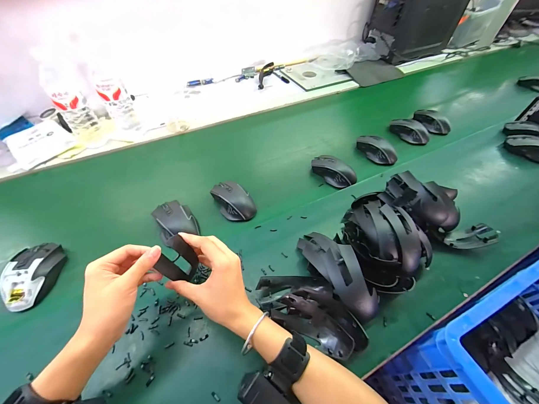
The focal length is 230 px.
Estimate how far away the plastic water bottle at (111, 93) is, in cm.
62.9
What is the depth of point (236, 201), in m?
0.49
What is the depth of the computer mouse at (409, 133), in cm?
69.2
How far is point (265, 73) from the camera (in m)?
0.90
